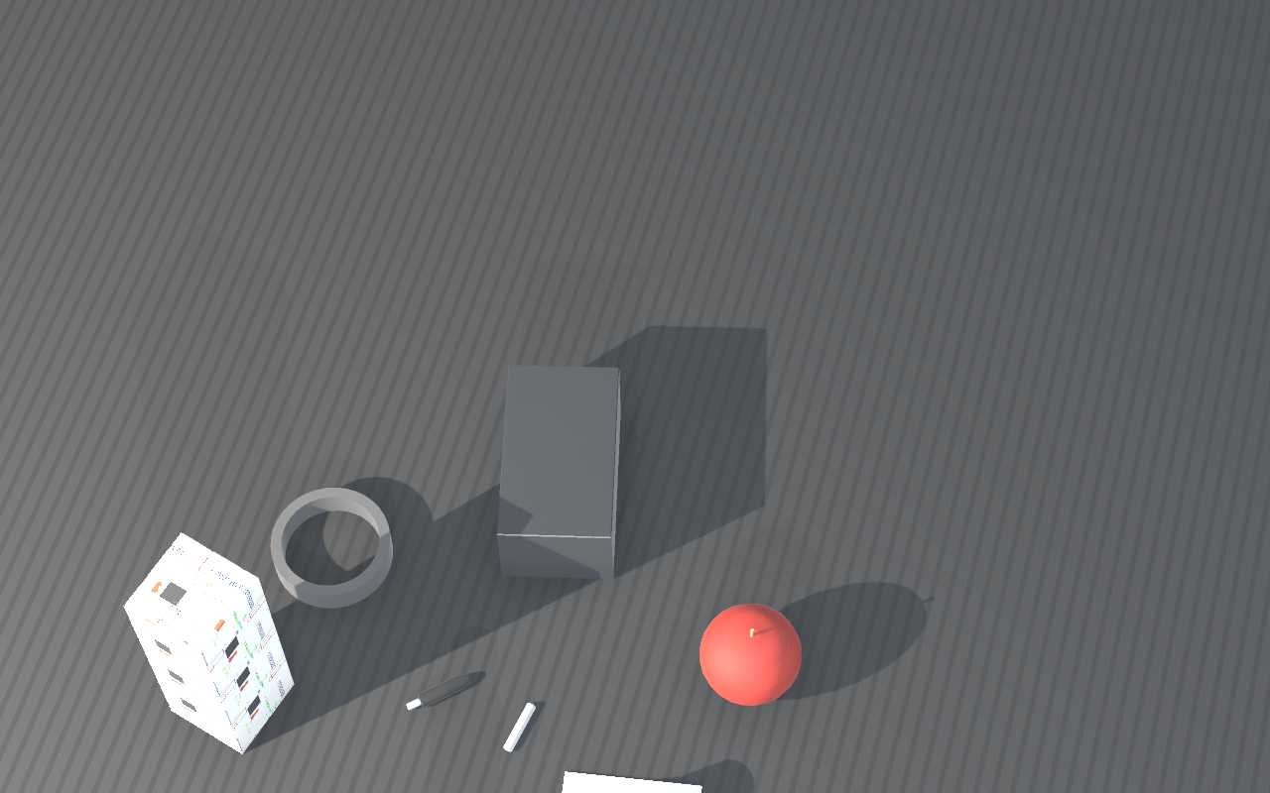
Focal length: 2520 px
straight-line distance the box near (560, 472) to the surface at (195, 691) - 1.0 ft
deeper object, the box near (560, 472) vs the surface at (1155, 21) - the surface at (1155, 21)
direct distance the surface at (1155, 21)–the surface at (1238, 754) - 2.2 ft
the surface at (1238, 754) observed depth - 6.2 ft
